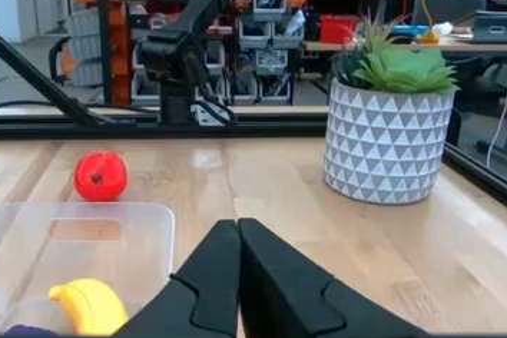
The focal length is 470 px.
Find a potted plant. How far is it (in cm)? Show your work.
Position in the image: (393, 83)
Endpoints: (382, 201), (397, 46)
Size in the image = √((397 - 382)² + (201 - 46)²) = 156 px
Physical size ≈ 16.7 cm
Depth = focal length · physical size / size in the image = 470 · 16.7 / 156 = 50.3 cm
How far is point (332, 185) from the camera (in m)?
0.546
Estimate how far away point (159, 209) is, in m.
0.501
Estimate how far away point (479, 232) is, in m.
0.456
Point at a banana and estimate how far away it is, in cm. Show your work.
Position in the image: (88, 298)
Endpoints: (72, 318), (111, 288)
Size in the image = √((111 - 72)² + (318 - 288)²) = 49 px
Physical size ≈ 3.1 cm
Depth = focal length · physical size / size in the image = 470 · 3.1 / 49 = 29.7 cm
